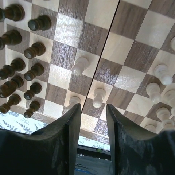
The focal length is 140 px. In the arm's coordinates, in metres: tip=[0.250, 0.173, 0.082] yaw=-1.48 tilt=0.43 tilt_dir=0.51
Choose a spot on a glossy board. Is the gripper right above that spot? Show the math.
Glossy board: pixel (122, 54)
Where the gripper would land: (99, 88)
Error right in the picture ≈ 0.026 m
Error up in the picture ≈ 0.045 m
Picture right, in the arm's axes = (cos(yaw), sin(yaw)) = (cos(-1.48), sin(-1.48)) = (0.091, -0.996)
Picture up, in the arm's axes = (-sin(yaw), cos(yaw)) = (0.996, 0.091)
Move = error right × picture right + error up × picture up = 0.026 × (0.091, -0.996) + 0.045 × (0.996, 0.091) = (0.047, -0.022) m
Target = tip + move = (0.250, 0.173) + (0.047, -0.022) = (0.297, 0.151) m
Distance to move = √(0.047² + (-0.022)²) = 0.052 m
Lined up (within 0.02 m)? 0.052 ≥ 0.02, so no
